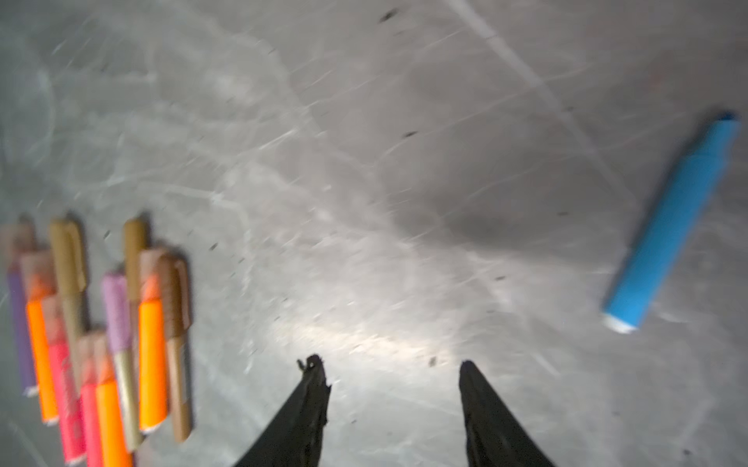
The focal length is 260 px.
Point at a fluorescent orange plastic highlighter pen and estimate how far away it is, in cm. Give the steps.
Pixel: (154, 411)
Endpoints: (152, 249), (153, 429)
Span in pixels = √((153 − 152)² + (429 − 249)²) = 180 px
Physical span ≈ 13.2 cm
Distance from the camera = focal length × physical span / span in pixels = 260 × 13.2 / 180 = 19.1 cm
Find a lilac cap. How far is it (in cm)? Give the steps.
Pixel: (113, 283)
Endpoints: (112, 273), (121, 351)
Span in pixels = √((121 − 112)² + (351 − 273)²) = 79 px
Physical span ≈ 5.7 cm
Distance from the camera = focal length × physical span / span in pixels = 260 × 5.7 / 79 = 18.8 cm
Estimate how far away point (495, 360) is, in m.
0.172
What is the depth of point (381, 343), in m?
0.183
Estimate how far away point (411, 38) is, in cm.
16.6
